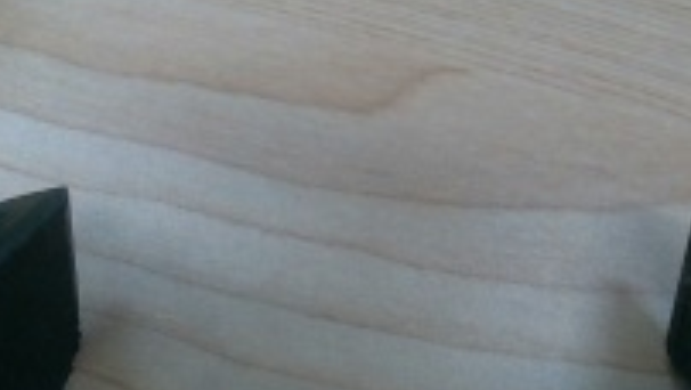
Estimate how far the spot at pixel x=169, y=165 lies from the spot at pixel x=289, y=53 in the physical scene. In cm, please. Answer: 2.8 cm
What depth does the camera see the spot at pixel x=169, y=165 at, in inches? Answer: 4.5 in
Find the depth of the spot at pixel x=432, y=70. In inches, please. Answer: 4.9 in
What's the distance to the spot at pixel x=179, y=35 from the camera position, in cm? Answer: 12.5 cm
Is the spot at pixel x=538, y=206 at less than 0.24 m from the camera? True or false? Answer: True
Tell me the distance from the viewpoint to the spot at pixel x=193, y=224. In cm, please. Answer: 10.9 cm
